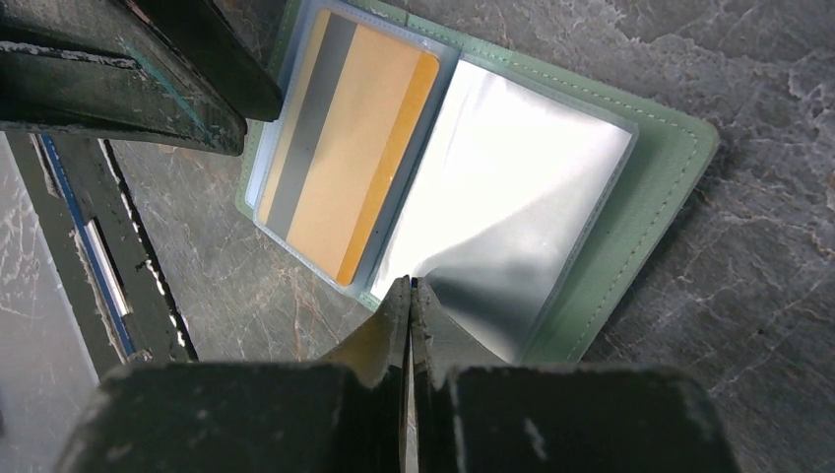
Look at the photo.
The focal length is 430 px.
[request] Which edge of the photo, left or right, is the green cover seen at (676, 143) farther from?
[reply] left
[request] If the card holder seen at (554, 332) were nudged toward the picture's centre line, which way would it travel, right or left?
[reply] left
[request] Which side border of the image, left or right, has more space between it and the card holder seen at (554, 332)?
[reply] left
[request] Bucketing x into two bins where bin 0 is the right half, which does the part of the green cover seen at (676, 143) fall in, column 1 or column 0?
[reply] column 0
